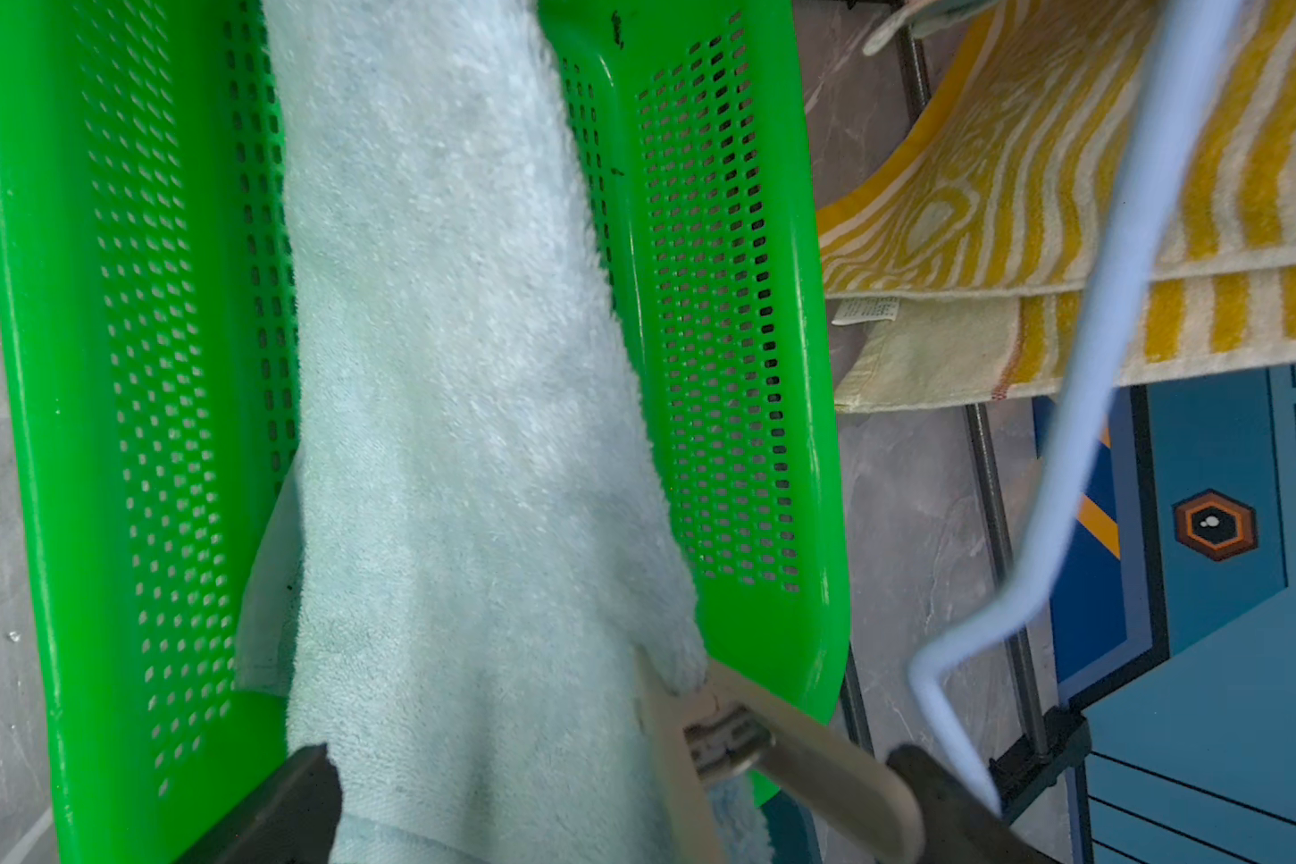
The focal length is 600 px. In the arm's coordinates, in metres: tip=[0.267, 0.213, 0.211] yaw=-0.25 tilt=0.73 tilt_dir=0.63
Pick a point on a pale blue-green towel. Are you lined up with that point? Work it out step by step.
Pale blue-green towel: pixel (455, 377)
Where the gripper would land if it went straight down: (478, 662)
Gap right in the image ≈ -0.016 m
Gap up in the image ≈ 0.065 m
Image right, in the arm's axes = (cos(yaw), sin(yaw)) = (cos(-0.25), sin(-0.25)) = (0.969, -0.247)
Image up, in the arm's axes = (-sin(yaw), cos(yaw)) = (0.247, 0.969)
Move = gap right · image right + gap up · image up = -0.016 · (0.969, -0.247) + 0.065 · (0.247, 0.969) = (0.001, 0.067) m
Goal = tip + move = (0.267, 0.213) + (0.001, 0.067) = (0.268, 0.280) m
Length of the move = √(0.001² + 0.067²) = 0.067 m
Lined up (within 0.02 m)? 0.067 ≥ 0.02, so no
